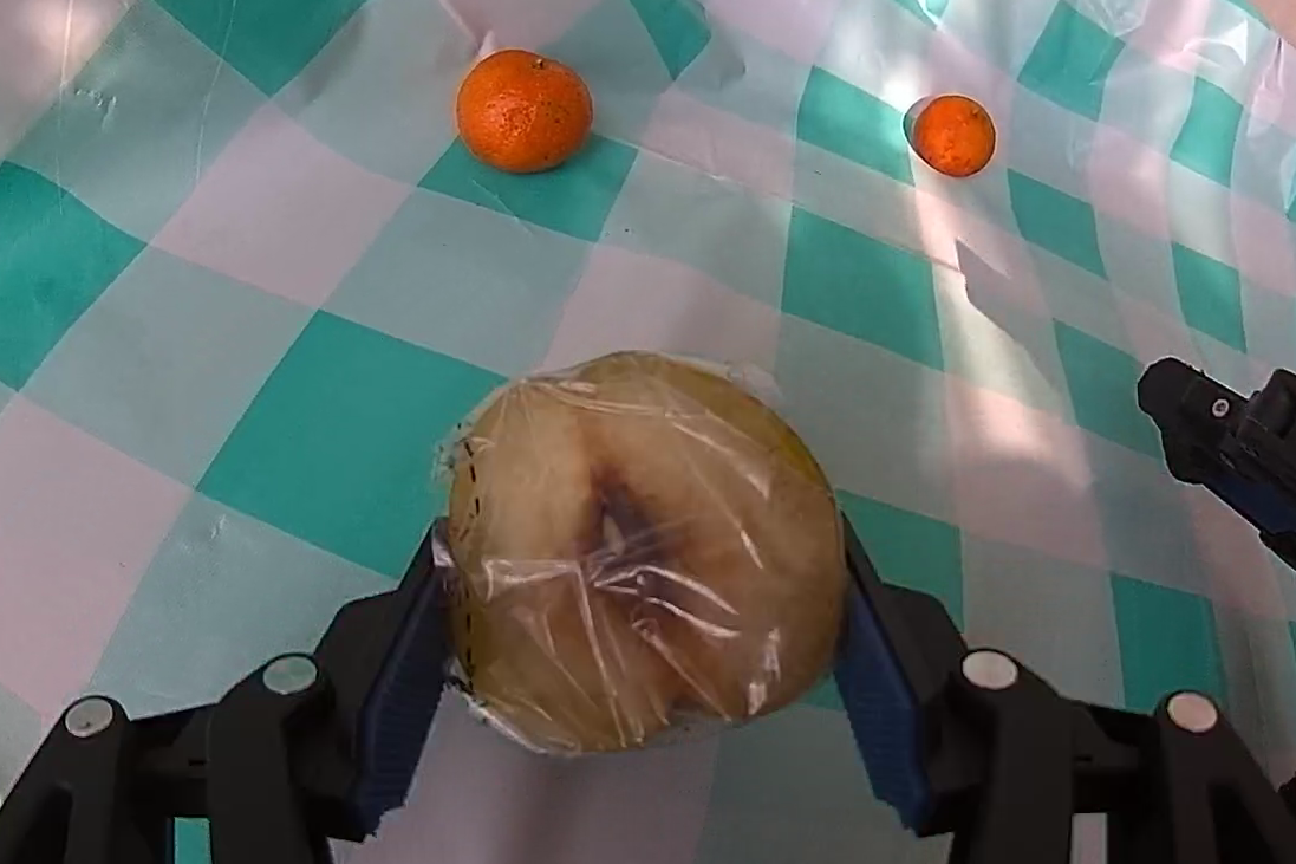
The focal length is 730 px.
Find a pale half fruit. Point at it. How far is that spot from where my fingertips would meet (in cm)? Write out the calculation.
Where the fingertips would meet: pixel (640, 541), depth ≈ 13.1 cm
Pale half fruit: pixel (643, 526), depth ≈ 10.0 cm
Ahead = object depth − fingertip depth = 10.0 − 13.1 = -3.1 cm
Right of the fingertips ≈ 0.0 cm
Down from the fingertips ≈ -1.0 cm
Straight-line distance = √(ahead² + right² + down²) = √((-3.1)² + 0.0² + (-1.0)²) = 3.3 cm
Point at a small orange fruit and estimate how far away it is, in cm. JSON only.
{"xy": [525, 110], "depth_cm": 20.0}
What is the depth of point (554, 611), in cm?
9.6
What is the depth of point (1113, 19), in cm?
30.9
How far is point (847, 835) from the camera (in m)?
0.113
